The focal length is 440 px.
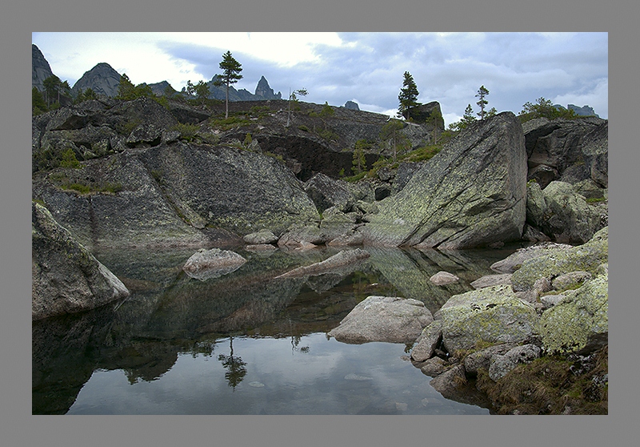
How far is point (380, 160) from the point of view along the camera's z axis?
7050 cm

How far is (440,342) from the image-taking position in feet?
30.6

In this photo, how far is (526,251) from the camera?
69.0 ft

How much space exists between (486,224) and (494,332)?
23.1 meters

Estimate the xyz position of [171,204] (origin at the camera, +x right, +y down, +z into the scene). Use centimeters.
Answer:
(-1358, -172, 4000)

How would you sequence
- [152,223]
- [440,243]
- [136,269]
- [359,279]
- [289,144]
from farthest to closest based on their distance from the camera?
1. [289,144]
2. [152,223]
3. [440,243]
4. [136,269]
5. [359,279]

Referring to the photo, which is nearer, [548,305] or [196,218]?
[548,305]

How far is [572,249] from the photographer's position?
12680 millimetres

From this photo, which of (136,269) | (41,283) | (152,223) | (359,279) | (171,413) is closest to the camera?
(171,413)

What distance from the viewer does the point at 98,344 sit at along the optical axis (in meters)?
10.8

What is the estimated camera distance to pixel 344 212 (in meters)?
45.3

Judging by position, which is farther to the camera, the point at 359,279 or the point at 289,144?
the point at 289,144

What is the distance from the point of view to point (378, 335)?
420 inches

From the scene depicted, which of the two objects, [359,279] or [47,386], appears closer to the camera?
[47,386]

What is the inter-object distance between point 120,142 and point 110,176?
13.6 ft

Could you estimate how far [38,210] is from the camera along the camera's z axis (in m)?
12.7

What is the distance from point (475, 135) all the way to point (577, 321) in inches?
1088

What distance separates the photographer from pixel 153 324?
1256 centimetres

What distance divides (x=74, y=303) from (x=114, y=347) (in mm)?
3994

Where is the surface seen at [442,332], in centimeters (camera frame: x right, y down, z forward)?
(260, 231, 934)

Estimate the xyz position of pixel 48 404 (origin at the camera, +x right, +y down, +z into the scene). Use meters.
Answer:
(-4.60, 3.07, 7.41)

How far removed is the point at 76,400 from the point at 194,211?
3488 centimetres

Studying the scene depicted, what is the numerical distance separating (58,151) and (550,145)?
53681 mm
